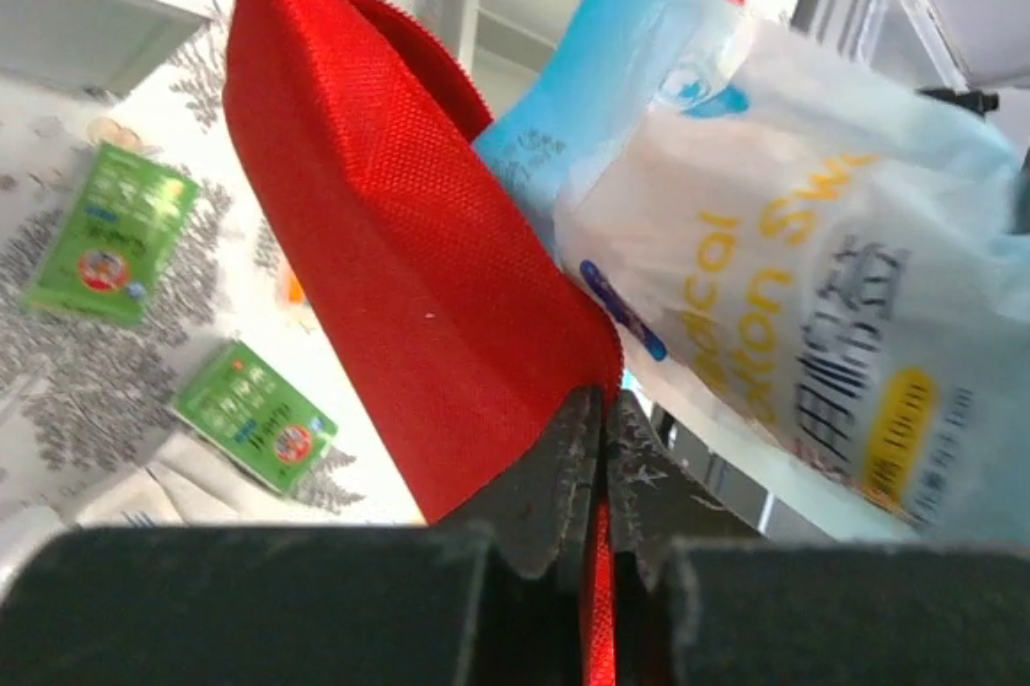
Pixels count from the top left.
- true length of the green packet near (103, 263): 6 centimetres
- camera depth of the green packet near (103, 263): 27 centimetres
